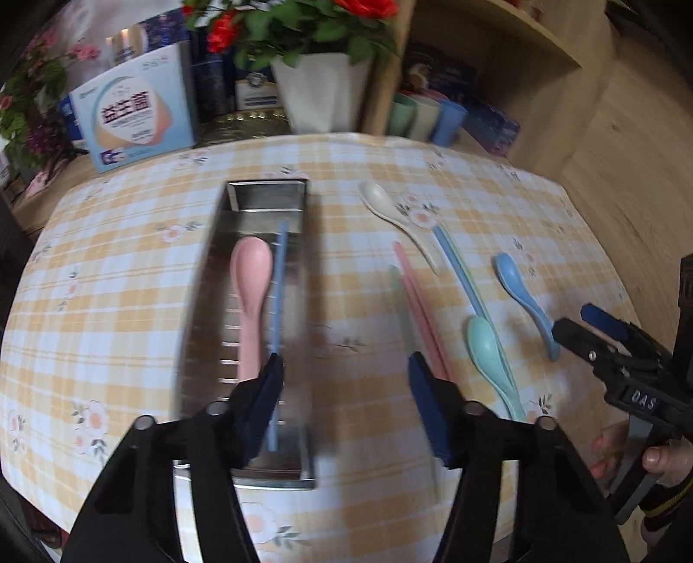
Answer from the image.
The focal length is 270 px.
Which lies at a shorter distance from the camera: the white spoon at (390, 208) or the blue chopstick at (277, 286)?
The blue chopstick.
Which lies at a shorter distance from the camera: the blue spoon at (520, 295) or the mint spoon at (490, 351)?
The mint spoon.
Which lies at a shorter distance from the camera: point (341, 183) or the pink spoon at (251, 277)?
The pink spoon at (251, 277).
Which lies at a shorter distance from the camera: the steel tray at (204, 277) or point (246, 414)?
Point (246, 414).
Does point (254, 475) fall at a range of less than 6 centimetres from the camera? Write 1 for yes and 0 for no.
0
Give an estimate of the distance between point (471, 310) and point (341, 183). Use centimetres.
23.1 centimetres.
